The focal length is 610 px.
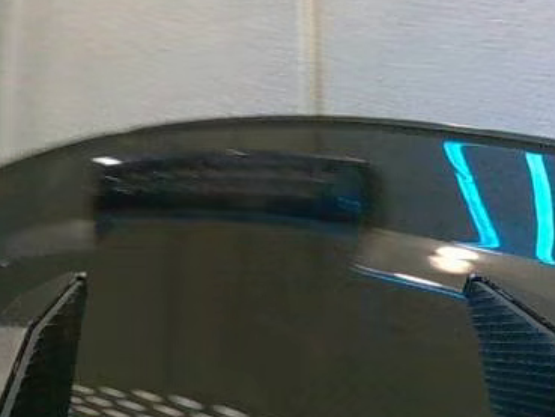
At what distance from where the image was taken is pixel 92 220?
0.330m

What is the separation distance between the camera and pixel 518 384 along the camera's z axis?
9.8 centimetres

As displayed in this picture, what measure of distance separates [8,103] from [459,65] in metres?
0.434

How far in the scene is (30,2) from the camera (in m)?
0.597

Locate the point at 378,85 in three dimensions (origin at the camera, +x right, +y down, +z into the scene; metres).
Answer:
(0.069, -0.086, 0.434)

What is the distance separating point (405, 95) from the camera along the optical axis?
16.69 inches

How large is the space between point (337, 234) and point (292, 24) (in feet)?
0.830

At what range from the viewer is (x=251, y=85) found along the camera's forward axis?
48.4 cm

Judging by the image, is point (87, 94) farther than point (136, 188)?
Yes

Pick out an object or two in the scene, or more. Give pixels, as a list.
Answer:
- lid (244, 264)

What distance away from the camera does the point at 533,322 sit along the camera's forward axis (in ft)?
0.310

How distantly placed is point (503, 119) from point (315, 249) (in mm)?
187

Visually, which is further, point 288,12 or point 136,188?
point 288,12

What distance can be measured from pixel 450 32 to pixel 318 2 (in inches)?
4.05

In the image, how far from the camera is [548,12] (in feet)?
1.287

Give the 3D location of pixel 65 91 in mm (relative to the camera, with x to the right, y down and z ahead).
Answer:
(-204, -113, 570)

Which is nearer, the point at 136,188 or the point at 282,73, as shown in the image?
the point at 136,188

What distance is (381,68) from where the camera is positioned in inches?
17.11
